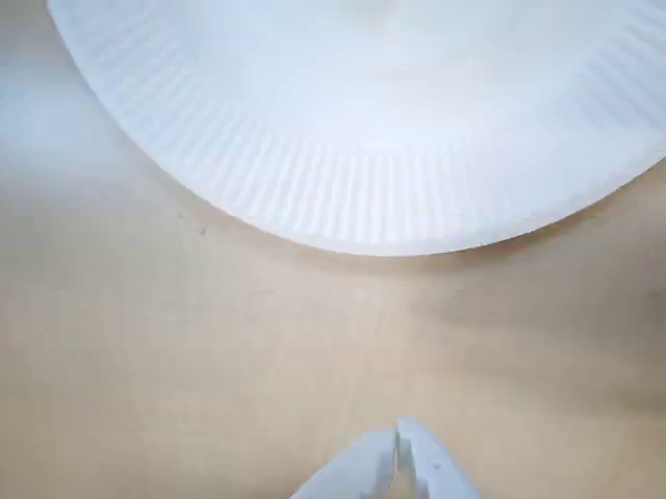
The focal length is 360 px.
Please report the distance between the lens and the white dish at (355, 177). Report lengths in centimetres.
10.8 centimeters
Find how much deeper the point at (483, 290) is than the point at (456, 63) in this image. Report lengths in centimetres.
2.4 centimeters
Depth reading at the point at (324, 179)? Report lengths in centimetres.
10.9 centimeters
